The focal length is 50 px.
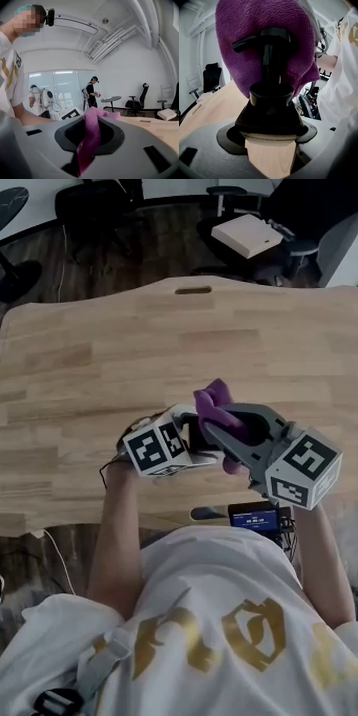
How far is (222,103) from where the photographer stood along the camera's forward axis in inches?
11.17

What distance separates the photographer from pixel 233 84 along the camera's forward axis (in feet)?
1.867

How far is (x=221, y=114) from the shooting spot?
8.61 inches

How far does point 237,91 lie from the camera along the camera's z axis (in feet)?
1.456

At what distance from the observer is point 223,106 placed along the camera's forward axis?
265 mm

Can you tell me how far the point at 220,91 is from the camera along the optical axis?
40.9 cm

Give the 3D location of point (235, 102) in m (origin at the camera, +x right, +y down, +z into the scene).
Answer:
(-0.224, 0.089, 0.319)

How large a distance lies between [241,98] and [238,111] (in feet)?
0.389

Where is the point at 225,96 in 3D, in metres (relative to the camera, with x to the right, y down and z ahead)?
(-0.354, 0.053, 0.360)

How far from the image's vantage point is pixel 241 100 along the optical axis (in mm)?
343

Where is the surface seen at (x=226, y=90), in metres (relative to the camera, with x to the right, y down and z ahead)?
(-0.409, 0.005, 0.443)

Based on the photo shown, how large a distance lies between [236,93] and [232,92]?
0.055 meters

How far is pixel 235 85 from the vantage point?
0.545 m

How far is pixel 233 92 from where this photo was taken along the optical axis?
0.422 m
